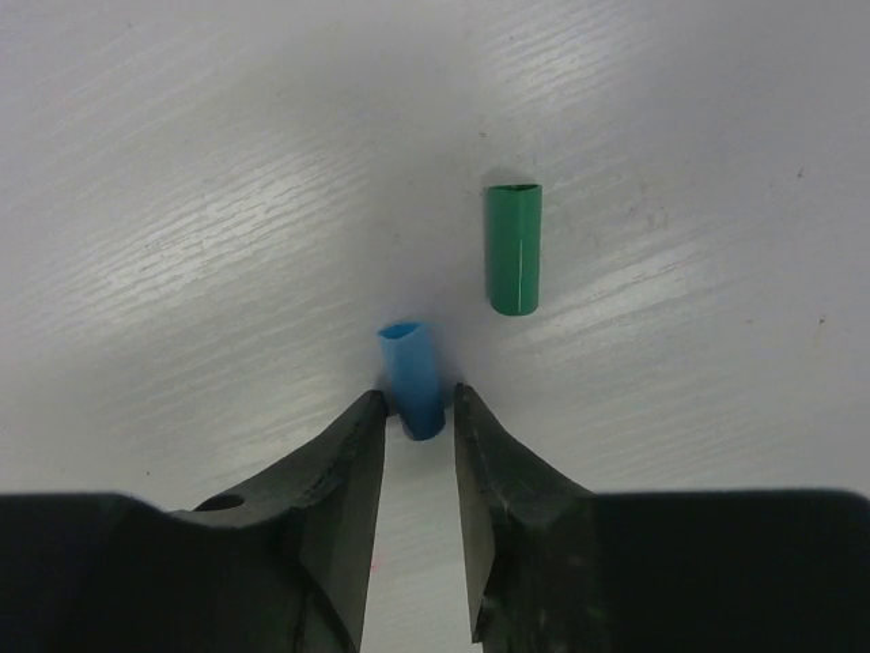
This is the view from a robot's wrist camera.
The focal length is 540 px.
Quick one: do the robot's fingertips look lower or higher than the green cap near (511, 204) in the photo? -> lower
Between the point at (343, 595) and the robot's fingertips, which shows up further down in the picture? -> the point at (343, 595)
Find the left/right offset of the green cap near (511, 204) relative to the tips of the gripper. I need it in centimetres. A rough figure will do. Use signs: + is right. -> +2
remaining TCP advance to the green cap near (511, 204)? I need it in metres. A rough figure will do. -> 0.02
